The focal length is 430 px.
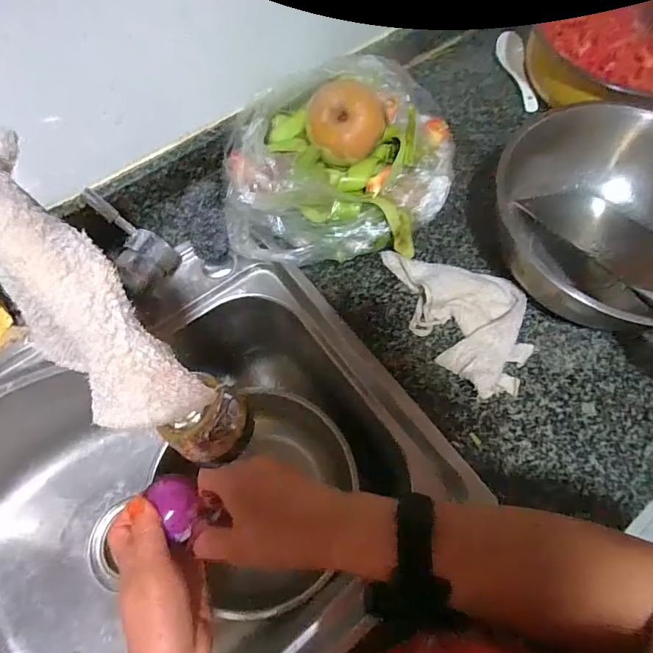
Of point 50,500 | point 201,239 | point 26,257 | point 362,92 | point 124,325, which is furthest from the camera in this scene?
point 50,500

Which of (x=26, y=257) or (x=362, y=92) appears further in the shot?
(x=362, y=92)

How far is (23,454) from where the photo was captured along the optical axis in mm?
558

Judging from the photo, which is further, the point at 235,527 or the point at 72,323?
the point at 235,527

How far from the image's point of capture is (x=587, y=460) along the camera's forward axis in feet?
1.348

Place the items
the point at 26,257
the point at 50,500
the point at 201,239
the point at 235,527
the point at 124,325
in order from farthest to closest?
the point at 50,500, the point at 201,239, the point at 235,527, the point at 124,325, the point at 26,257

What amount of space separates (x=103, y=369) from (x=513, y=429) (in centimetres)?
37.0

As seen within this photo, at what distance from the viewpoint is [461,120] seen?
575 mm

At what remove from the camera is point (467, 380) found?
431mm

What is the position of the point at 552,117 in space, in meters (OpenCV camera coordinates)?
(0.237, -0.219, 0.452)

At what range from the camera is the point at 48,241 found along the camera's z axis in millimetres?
186

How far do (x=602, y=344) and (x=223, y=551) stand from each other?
1.356 ft

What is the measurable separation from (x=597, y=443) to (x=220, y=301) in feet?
1.360

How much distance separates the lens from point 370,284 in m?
0.485

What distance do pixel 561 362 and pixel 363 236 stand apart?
244 millimetres

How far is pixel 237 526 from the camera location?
1.009ft

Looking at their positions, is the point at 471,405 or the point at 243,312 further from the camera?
the point at 243,312

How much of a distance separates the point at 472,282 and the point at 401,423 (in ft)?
0.555

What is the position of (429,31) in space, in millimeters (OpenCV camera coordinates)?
(140, -401, 588)

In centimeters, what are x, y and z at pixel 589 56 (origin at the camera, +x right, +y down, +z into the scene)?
(33.0, -33.8, 54.2)

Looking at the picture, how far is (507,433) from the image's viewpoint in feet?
1.382

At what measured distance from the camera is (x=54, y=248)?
7.35 inches

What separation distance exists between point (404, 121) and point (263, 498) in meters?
0.386
